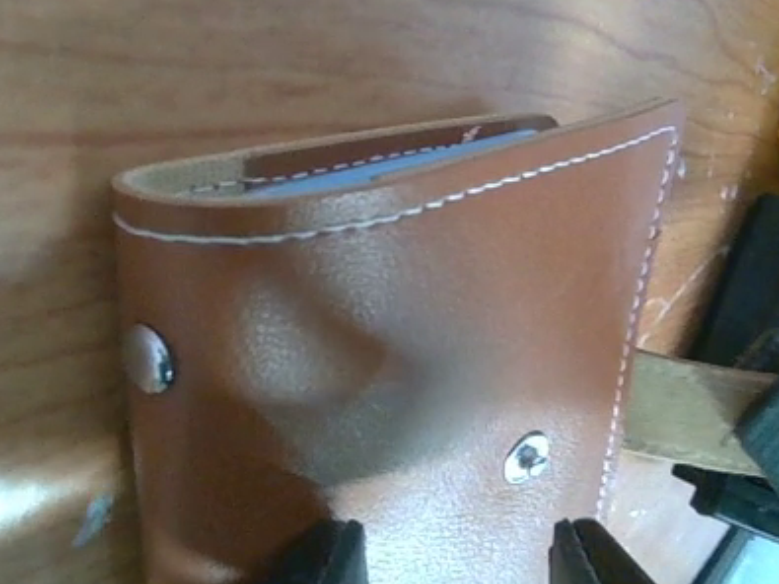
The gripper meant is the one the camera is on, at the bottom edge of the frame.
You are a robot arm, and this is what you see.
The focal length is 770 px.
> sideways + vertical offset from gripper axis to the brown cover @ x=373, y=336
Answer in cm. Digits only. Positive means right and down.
[-0.8, -3.3]
